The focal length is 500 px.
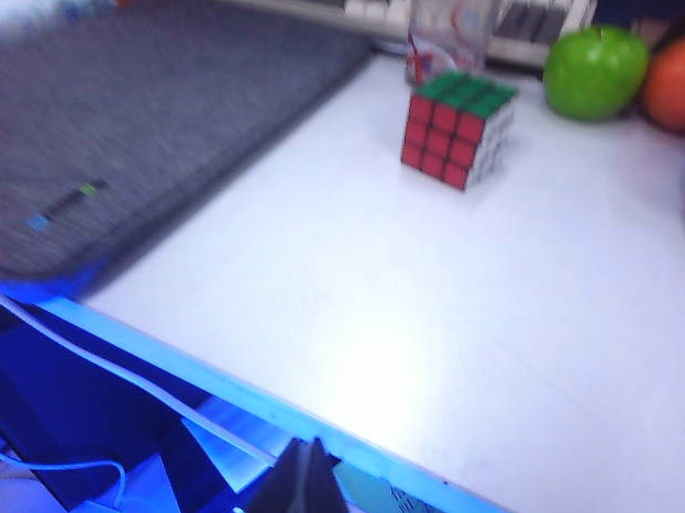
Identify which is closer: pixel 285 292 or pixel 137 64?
pixel 285 292

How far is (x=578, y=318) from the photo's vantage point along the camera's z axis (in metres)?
0.264

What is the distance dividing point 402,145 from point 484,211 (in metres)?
0.078

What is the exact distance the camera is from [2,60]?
422 millimetres

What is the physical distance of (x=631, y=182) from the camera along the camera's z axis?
1.190 feet

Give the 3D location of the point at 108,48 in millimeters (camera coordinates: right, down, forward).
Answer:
(-210, -187, 453)

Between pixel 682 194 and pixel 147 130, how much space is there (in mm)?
379

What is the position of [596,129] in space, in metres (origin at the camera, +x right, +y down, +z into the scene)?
(0.216, -0.108, 0.422)

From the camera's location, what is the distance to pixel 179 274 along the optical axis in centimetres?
27.7

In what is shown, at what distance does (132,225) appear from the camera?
277 millimetres

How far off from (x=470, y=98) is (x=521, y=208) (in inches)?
3.20

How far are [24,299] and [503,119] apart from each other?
11.76 inches

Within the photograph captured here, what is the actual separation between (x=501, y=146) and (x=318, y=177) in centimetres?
13.4

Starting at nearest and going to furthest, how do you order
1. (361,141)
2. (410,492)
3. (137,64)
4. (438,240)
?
(410,492)
(438,240)
(361,141)
(137,64)

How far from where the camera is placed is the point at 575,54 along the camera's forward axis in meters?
0.397

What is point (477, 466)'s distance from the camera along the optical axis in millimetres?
203

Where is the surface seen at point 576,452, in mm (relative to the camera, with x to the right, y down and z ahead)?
(98, 82, 208)

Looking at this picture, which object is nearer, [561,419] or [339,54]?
[561,419]

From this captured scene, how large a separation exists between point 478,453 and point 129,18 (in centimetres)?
52.4

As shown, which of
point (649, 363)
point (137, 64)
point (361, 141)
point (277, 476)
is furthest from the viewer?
point (137, 64)

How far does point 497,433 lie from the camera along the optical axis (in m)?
0.214

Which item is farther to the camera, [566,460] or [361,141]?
[361,141]

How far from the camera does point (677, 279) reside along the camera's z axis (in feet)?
0.946
